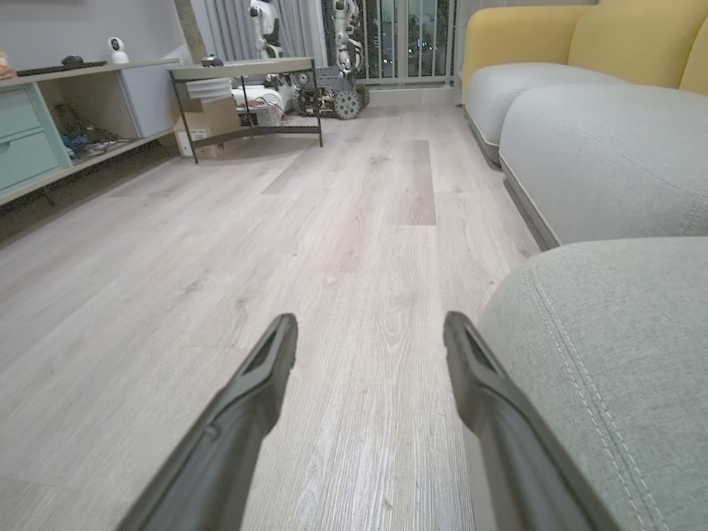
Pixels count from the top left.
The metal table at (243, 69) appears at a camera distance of 1.86 meters.
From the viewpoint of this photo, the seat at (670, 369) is 0.22 meters away.
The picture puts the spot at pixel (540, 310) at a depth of 0.31 meters.
